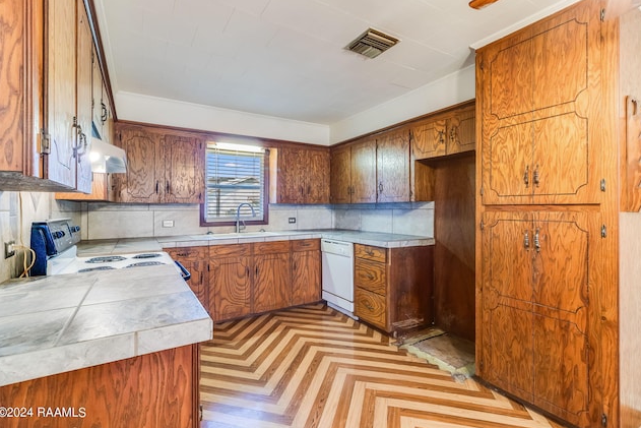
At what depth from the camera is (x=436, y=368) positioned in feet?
7.91

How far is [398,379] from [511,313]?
3.02 ft

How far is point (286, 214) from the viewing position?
4.39 m

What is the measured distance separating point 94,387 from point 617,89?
2.50 meters

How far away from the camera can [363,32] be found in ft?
7.03

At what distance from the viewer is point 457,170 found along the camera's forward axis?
3.05 meters

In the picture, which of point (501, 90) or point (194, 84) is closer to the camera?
point (501, 90)

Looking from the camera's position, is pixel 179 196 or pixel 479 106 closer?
pixel 479 106

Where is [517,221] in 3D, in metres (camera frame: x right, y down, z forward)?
(1.28, 0.05, 1.96)

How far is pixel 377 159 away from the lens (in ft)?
11.8

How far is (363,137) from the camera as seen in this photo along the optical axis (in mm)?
3827

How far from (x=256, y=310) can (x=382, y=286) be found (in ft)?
4.88

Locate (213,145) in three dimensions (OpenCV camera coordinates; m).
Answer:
(-1.35, -0.86, 3.84)

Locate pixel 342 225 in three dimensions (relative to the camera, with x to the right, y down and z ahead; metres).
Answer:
(0.34, 0.17, 4.62)

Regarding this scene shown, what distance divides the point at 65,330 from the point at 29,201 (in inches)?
50.7

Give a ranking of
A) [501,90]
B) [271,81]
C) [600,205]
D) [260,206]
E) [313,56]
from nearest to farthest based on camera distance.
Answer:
1. [600,205]
2. [501,90]
3. [313,56]
4. [271,81]
5. [260,206]

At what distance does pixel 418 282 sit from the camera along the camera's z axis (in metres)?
3.15

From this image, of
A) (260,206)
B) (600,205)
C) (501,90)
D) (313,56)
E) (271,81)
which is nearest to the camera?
(600,205)

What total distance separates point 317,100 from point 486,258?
96.0 inches

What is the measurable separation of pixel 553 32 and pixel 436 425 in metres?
2.41

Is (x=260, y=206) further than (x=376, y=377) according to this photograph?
Yes

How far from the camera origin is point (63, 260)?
1818 millimetres

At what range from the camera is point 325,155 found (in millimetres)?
4437
